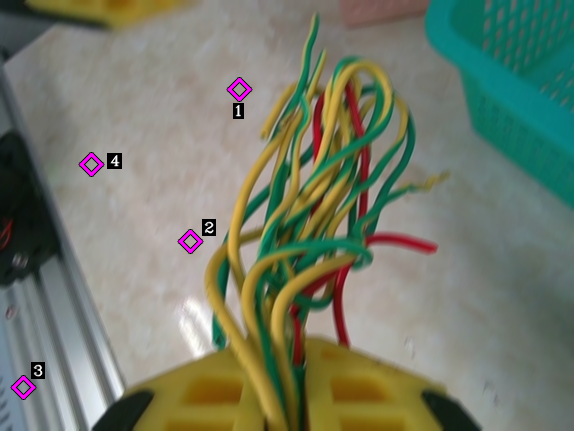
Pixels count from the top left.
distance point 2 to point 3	19.2cm
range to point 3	30.4cm
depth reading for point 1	36.1cm
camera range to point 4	38.2cm
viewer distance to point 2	31.1cm
